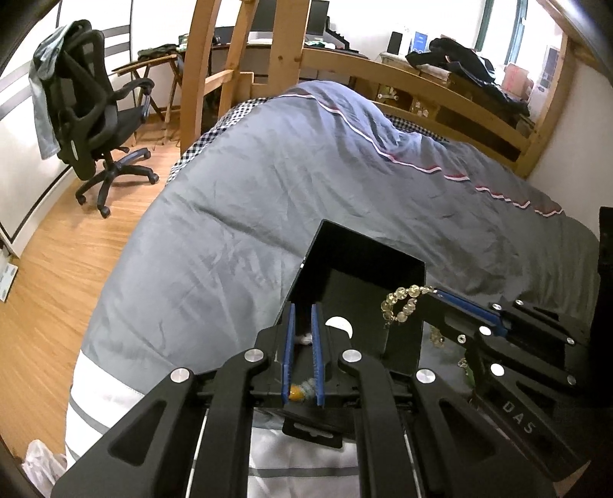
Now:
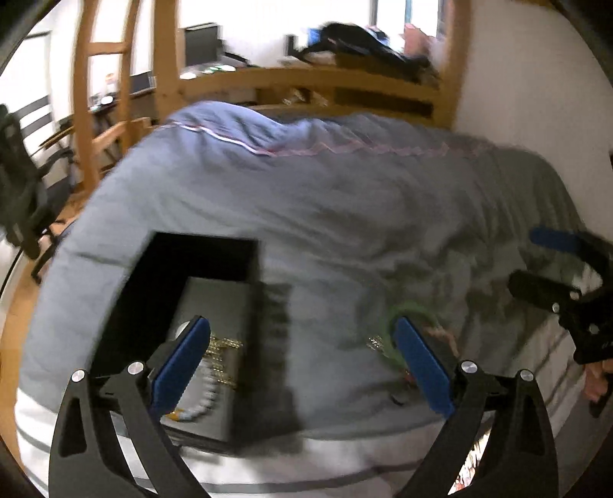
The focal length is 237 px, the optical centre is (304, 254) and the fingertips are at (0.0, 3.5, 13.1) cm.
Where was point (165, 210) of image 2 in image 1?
[310, 190]
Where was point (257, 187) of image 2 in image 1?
[387, 192]
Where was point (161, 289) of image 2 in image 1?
[311, 276]
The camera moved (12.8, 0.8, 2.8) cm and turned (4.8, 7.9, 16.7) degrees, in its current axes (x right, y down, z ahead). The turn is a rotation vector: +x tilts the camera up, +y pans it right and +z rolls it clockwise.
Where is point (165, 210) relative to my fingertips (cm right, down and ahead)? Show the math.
Match in image 1: (310, 190)
Lens distortion: too large to triangulate
Depth by eye ≈ 27.5 cm
Right of the camera ≈ -18.7 cm
Down from the camera ≈ -5.9 cm
Offset = (right, down, depth) − fingertips = (-18.7, -5.9, 27.5) − (0.0, 3.5, 13.1) = (-18.7, -9.4, 14.4) cm
Would the fingertips close on that exact spot? no
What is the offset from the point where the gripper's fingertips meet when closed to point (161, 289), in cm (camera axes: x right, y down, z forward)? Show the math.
Match in image 1: (311, 276)
Lens distortion: too large to triangulate
Depth by eye ≈ 20.9 cm
Right of the camera ≈ -14.7 cm
Down from the camera ≈ 3.5 cm
Offset = (right, down, depth) − fingertips = (-14.7, 3.5, 20.9) − (0.0, 3.5, 13.1) = (-14.7, 0.0, 7.8) cm
Would the fingertips close on that exact spot? no
